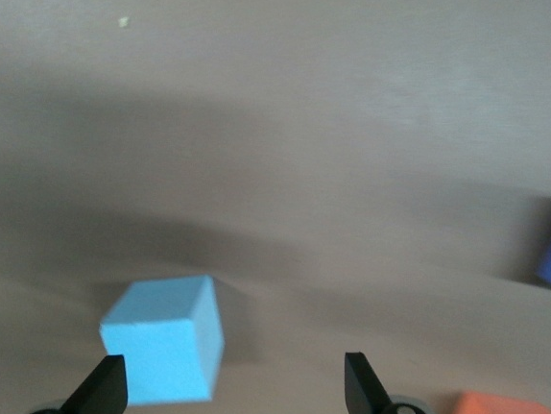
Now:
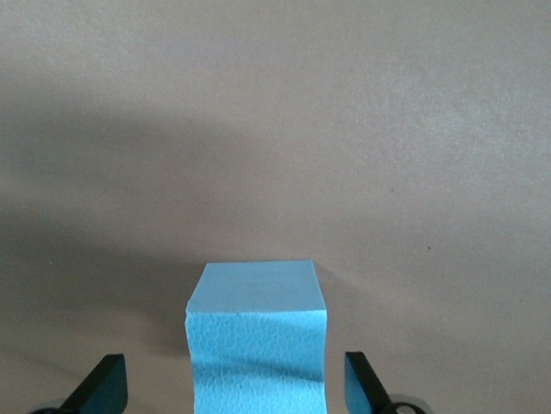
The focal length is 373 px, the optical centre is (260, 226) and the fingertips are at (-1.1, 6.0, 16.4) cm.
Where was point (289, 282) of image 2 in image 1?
[179, 297]
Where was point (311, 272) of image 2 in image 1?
[200, 286]
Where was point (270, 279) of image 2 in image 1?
[168, 294]
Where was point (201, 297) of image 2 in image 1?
[112, 313]
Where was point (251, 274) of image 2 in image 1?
[158, 290]
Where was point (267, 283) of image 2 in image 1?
[163, 298]
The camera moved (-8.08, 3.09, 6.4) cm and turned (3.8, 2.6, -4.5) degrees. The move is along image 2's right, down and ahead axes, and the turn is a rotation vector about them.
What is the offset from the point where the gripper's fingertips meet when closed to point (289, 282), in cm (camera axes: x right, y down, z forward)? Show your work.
Same point in image 1: (179, 297)
Lens distortion: small
Corrected for the turn = (179, 297) rotated by (-3.8, -2.6, 4.5) degrees = (153, 316)
Shift in x = 153 − 289 = -136 px
Pixels from centre = 153 − 260 = -107 px
Depth = (focal length × move right − pixels from centre × move ahead) / shift = (373 × (-8.08) − (-107) × 6.4) / (-136) = (-3013.84 − (-684.8)) / (-136) = -2329.04 / (-136) = 17.1 cm
Right of the camera = (x − centre x) × depth / focal length = (289 − 260) × 17.1 / 373 = 1.3 cm
Down from the camera = (y − centre y) × depth / focal length = (282 − 226) × 17.1 / 373 = 2.6 cm
From the fingertips = (right, down, depth) − fingertips = (1.3, 2.6, 17.1) − (-1.1, 6.0, 16.4) = (2.4, -3.4, 0.7) cm
Would the fingertips close on that exact spot? no
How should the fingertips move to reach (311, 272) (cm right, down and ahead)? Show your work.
Same point in image 1: (200, 286)
Lens distortion: small
Corrected for the turn = (200, 286) rotated by (-3.8, -2.6, 4.5) degrees = (176, 307)
Shift in x = 176 − 311 = -135 px
Pixels from centre = 176 − 260 = -84 px
Depth = (focal length × move right − pixels from centre × move ahead) / shift = (373 × (-8.08) − (-84) × 6.4) / (-135) = (-3013.84 − (-537.6)) / (-135) = -2476.24 / (-135) = 18.3 cm
Right of the camera = (x − centre x) × depth / focal length = (311 − 260) × 18.3 / 373 = 2.5 cm
Down from the camera = (y − centre y) × depth / focal length = (272 − 226) × 18.3 / 373 = 2.3 cm
From the fingertips = (right, down, depth) − fingertips = (2.5, 2.3, 18.3) − (-1.1, 6.0, 16.4) = (3.6, -3.7, 1.9) cm
Would the fingertips close on that exact spot? no
